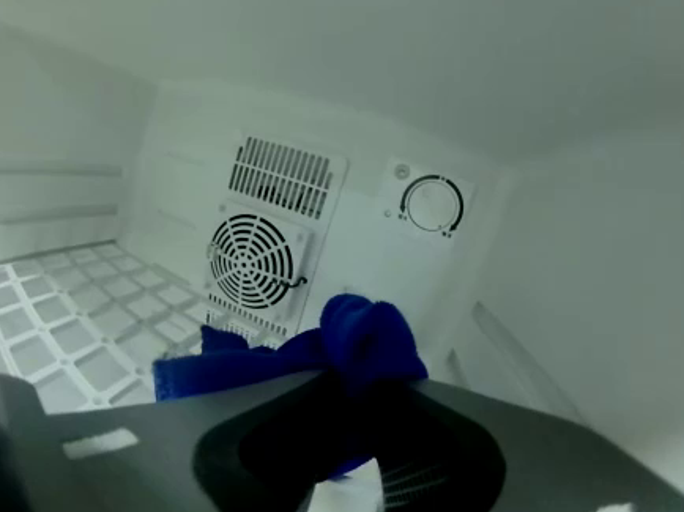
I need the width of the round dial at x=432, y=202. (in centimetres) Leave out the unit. 4.1
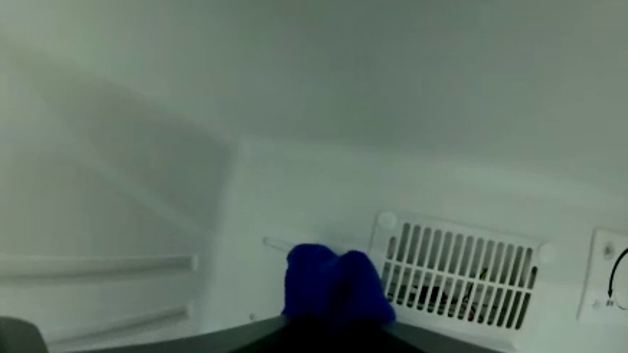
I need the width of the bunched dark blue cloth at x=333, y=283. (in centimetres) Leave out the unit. 3.7
